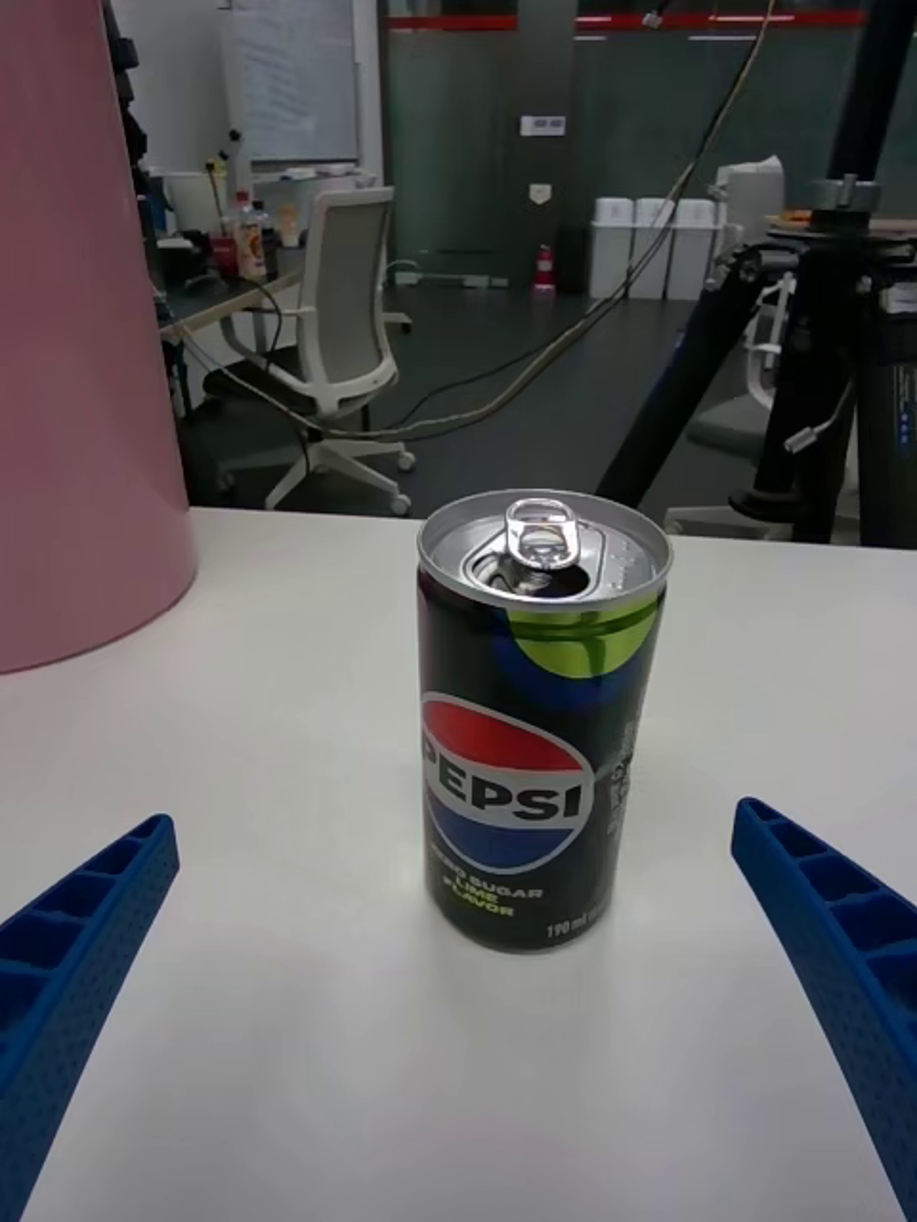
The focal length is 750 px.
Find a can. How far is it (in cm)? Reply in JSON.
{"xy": [541, 715], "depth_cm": 14.6}
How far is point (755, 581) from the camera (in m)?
0.351
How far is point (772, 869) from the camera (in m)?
0.127
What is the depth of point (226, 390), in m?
2.327
